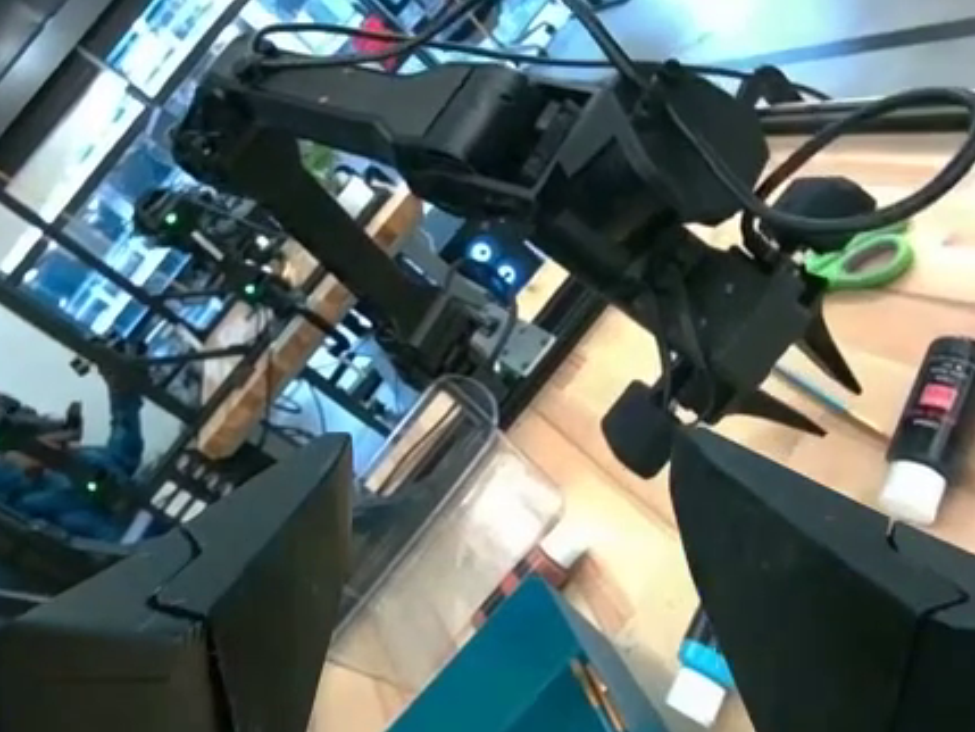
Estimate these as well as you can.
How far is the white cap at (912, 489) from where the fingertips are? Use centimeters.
34.2 cm

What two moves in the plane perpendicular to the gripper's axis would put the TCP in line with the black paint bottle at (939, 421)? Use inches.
right: 9.3 in and down: 4.5 in

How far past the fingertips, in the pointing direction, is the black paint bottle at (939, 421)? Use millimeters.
243 mm

